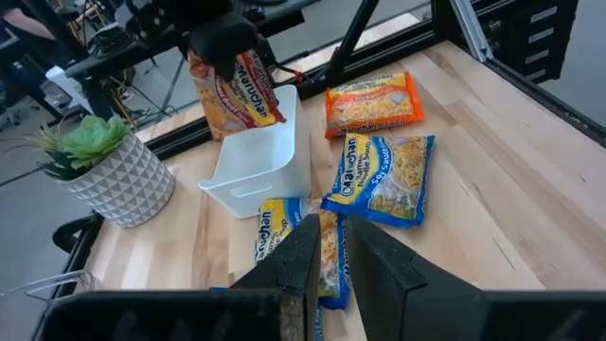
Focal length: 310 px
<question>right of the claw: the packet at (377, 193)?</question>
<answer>yes</answer>
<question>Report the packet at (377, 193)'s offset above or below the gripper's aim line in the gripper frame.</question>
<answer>down by 8.3 centimeters</answer>
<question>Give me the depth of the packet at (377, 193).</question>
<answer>34.3 centimeters</answer>
